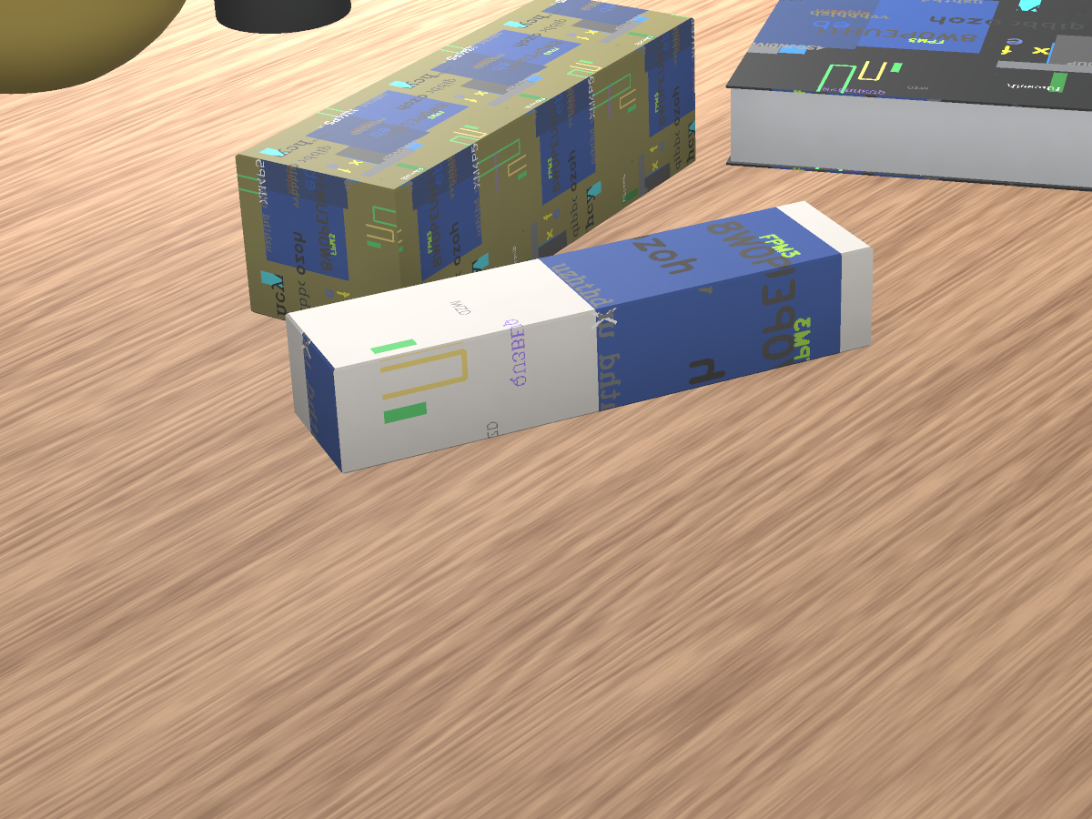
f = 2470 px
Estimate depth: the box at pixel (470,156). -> about 864 millimetres
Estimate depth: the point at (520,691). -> about 673 millimetres
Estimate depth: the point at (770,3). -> about 1177 millimetres
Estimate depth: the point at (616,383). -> about 812 millimetres
